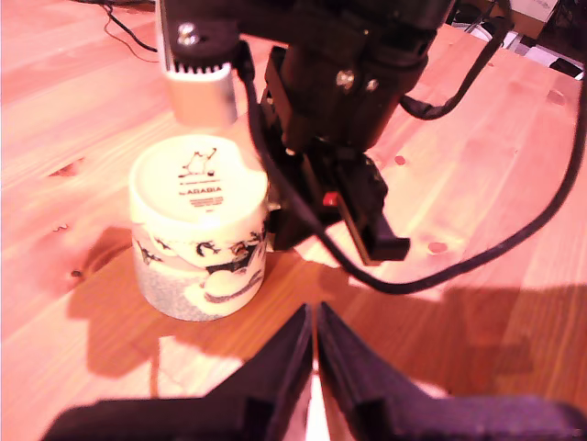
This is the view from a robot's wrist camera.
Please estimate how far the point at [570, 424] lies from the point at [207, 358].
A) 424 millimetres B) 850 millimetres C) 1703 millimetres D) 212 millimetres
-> D) 212 millimetres
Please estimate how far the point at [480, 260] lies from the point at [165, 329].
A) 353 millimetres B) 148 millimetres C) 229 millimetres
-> C) 229 millimetres
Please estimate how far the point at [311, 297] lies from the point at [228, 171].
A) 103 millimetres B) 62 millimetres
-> A) 103 millimetres
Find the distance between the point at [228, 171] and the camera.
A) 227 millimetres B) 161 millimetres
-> A) 227 millimetres
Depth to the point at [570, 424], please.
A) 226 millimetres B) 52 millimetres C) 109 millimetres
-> B) 52 millimetres
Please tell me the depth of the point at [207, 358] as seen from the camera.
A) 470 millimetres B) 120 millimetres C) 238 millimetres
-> C) 238 millimetres
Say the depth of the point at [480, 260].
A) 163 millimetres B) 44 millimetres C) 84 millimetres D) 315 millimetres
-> D) 315 millimetres
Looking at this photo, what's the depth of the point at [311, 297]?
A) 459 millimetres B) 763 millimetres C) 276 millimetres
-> C) 276 millimetres
